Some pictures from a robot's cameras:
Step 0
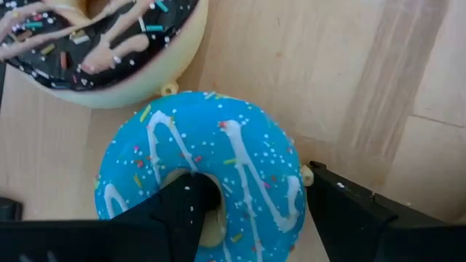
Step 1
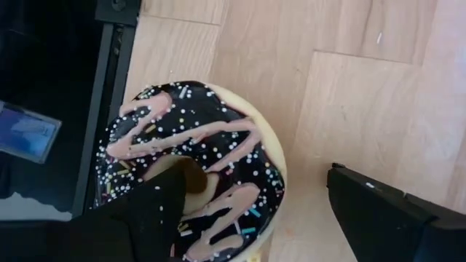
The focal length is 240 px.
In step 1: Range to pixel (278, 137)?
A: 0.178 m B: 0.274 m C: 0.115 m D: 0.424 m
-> C
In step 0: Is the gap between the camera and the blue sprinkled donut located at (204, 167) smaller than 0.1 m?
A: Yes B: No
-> A
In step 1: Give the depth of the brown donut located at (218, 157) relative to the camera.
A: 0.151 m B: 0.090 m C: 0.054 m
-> B
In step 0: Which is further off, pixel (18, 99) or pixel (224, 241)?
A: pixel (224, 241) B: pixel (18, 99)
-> B
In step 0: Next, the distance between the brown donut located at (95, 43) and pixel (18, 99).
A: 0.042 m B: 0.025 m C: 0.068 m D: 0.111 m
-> C
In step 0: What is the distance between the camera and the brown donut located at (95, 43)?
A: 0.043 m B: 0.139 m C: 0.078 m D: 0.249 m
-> C
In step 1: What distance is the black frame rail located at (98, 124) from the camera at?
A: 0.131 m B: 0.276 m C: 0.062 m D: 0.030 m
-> A
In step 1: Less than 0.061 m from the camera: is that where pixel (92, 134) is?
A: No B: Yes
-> A
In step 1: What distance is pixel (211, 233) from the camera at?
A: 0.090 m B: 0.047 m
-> A
